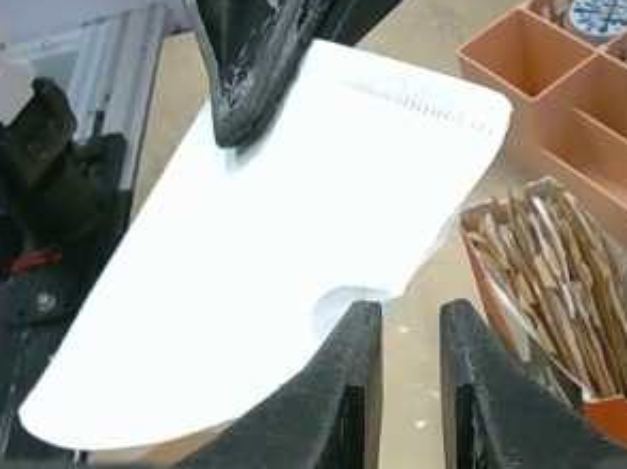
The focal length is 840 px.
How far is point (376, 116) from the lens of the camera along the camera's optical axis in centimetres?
15.6

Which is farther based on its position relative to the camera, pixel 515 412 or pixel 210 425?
pixel 210 425

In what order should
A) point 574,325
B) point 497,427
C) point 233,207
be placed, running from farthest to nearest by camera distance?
point 574,325, point 233,207, point 497,427

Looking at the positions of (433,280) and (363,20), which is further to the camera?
(433,280)

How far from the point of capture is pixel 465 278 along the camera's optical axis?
22.86 inches

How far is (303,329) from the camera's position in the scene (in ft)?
0.498

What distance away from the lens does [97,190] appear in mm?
729

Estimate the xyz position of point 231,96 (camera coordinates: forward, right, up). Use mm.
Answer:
(194, -18, 31)

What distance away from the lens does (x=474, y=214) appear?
44.7 centimetres

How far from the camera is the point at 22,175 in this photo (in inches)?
24.75

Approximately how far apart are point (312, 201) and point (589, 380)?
28.8 cm

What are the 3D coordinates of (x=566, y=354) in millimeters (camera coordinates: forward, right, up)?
(402, 124, -60)

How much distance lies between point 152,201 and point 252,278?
0.245ft

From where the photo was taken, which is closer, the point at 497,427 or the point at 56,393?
the point at 497,427

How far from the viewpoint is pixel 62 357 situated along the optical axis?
229 mm

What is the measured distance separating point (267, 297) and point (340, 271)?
0.018 metres

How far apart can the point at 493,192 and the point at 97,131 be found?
0.396m

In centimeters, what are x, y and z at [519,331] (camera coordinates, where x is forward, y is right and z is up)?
(40.9, 10.2, -4.8)

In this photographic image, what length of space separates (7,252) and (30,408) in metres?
0.516

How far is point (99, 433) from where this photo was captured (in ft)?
0.615

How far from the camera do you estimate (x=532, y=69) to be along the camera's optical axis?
62.5 cm

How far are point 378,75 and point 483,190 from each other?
0.478 meters

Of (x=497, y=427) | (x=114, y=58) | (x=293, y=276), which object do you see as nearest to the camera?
(x=497, y=427)
